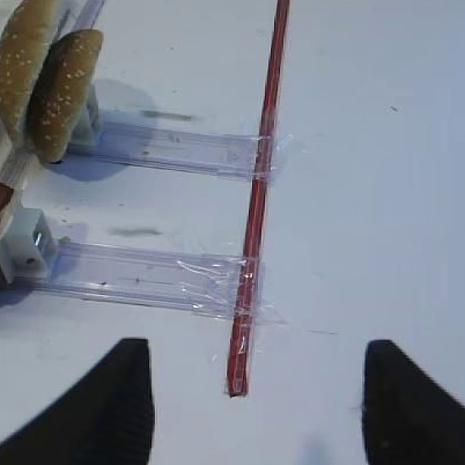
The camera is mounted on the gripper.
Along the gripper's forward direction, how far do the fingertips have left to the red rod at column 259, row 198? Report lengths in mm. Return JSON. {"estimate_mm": 238}
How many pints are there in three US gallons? There are 24 US pints in three US gallons.
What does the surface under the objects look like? It is a flat, smooth, whitish surface with a few small marks on it.
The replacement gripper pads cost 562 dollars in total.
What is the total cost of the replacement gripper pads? The replacement gripper pads cost 562 dollars in total.
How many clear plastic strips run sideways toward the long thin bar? There are two clear plastic strips.
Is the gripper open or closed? The gripper is open, with a wide gap between its two dark fingers.
